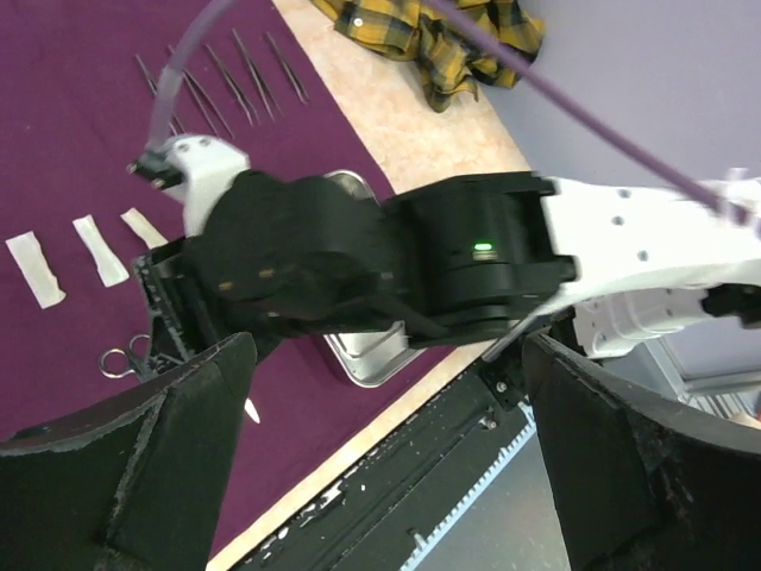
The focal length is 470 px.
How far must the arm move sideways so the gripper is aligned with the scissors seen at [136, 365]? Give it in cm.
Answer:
left by 23.8 cm
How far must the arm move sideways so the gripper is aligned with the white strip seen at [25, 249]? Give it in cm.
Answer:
left by 33.6 cm
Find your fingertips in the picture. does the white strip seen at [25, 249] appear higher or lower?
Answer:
higher
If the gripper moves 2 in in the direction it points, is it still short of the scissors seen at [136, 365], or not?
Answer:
yes
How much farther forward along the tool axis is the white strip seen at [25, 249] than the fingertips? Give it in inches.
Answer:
approximately 8.4 in
